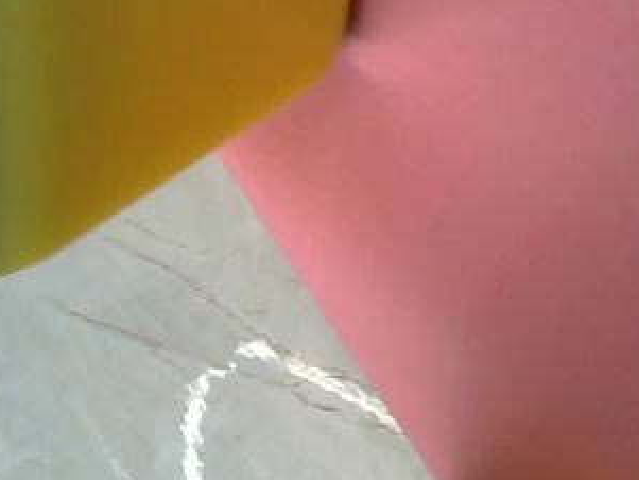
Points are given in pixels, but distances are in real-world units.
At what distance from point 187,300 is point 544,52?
0.07 metres

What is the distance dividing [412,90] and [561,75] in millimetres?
16

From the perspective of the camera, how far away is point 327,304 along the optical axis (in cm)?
10.1

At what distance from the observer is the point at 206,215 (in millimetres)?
111

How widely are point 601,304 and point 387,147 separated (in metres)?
0.03

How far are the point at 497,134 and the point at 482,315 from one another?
0.02 meters

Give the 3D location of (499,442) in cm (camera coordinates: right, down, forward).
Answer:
(2.0, 2.2, 8.8)

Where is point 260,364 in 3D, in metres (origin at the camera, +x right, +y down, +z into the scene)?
(-0.008, 0.017, 0.115)

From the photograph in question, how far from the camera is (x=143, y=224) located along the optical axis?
0.12m

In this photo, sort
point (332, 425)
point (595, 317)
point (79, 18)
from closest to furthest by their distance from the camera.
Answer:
point (79, 18) < point (595, 317) < point (332, 425)

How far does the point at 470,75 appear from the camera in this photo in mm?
76

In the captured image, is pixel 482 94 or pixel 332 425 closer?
pixel 482 94

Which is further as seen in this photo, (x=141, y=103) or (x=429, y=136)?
(x=429, y=136)

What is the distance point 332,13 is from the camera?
0.258 feet

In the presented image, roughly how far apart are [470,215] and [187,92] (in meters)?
0.03

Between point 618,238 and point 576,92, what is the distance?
0.01 metres

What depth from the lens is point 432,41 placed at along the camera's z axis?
0.08m

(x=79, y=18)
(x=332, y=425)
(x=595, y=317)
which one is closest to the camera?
(x=79, y=18)

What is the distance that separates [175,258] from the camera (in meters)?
0.12

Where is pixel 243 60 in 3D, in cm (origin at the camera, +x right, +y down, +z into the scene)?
(-0.6, -1.5, 7.0)

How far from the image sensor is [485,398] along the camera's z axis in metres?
0.09

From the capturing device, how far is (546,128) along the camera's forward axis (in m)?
0.07
